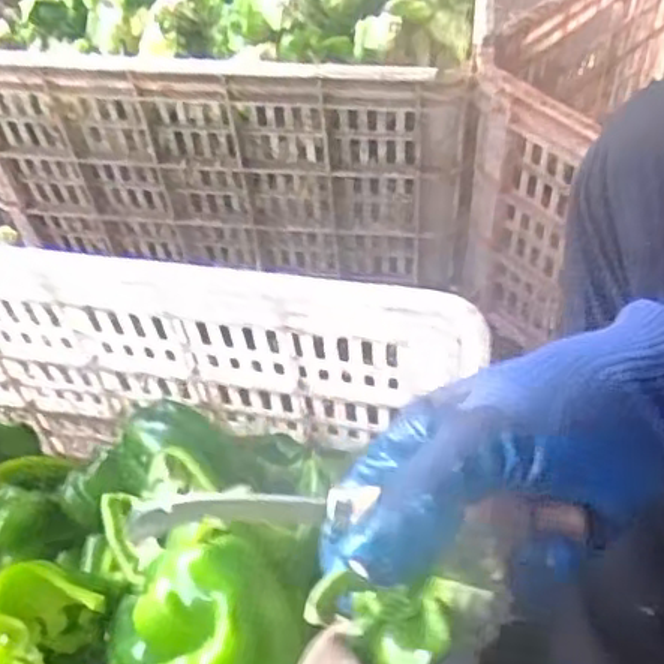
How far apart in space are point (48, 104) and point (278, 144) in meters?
0.21

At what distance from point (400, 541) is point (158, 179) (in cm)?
58.8

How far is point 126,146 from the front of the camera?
776 millimetres

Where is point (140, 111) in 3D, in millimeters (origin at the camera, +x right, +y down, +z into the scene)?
(-165, -190, 741)

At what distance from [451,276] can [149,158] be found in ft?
1.01

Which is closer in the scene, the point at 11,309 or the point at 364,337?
the point at 364,337

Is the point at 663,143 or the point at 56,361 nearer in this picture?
the point at 663,143

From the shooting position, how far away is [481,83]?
0.66 m

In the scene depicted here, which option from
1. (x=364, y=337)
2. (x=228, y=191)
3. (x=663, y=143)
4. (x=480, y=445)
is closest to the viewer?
(x=480, y=445)

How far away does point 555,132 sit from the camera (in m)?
0.64

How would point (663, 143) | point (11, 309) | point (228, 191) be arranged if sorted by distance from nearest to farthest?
point (663, 143) < point (11, 309) < point (228, 191)

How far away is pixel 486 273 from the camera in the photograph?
80.8 centimetres

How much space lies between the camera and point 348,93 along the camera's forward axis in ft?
2.25

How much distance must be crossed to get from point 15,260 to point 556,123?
39.4 cm

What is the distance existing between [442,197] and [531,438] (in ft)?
1.62

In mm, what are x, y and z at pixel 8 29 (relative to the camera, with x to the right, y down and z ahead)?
(-299, -280, 794)

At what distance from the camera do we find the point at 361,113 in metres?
0.70

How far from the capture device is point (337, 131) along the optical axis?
72.1cm

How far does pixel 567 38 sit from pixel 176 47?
0.34 m

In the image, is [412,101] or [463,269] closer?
[412,101]

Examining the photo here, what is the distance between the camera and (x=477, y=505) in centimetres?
29.5

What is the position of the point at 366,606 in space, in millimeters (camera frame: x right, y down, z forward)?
(12, 96, 301)

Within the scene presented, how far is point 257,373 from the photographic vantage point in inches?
24.13
